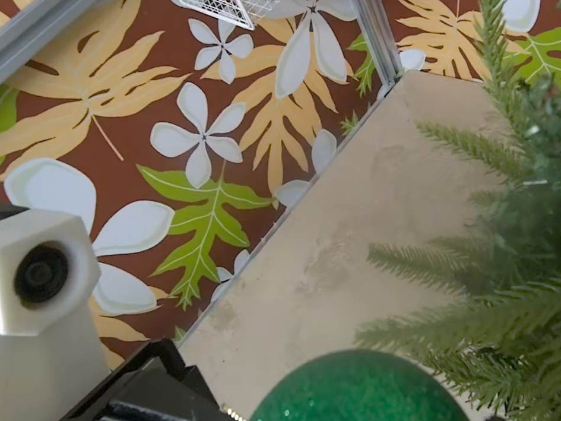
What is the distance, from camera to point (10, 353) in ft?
0.49

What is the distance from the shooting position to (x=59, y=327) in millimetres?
163

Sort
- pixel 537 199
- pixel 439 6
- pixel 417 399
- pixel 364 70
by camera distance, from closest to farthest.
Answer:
pixel 417 399, pixel 537 199, pixel 439 6, pixel 364 70

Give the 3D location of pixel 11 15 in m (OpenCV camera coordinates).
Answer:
(-0.271, -0.188, 0.478)

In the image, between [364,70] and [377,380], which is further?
[364,70]

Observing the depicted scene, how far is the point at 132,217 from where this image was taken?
24.51 inches

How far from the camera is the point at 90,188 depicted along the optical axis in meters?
0.58

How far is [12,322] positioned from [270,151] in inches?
23.58

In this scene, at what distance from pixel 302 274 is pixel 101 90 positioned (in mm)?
350

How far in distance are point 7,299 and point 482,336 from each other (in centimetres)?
15.0

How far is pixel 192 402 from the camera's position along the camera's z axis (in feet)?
0.53

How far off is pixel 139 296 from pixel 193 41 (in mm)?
365

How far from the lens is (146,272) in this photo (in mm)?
663

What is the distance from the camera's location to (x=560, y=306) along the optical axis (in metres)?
0.12

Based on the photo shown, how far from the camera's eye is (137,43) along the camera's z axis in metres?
0.55

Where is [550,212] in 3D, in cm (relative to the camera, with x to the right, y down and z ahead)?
(9.9, 0.1, 13.1)

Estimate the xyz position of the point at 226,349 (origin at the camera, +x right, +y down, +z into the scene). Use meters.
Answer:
(-0.074, 0.196, 0.625)

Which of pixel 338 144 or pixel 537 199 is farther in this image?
pixel 338 144

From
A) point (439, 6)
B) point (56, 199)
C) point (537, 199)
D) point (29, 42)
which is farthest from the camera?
point (439, 6)

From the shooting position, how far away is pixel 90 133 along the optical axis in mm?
556

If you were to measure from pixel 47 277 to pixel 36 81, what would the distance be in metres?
0.43

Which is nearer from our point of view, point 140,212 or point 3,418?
point 3,418

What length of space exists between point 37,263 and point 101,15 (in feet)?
1.49
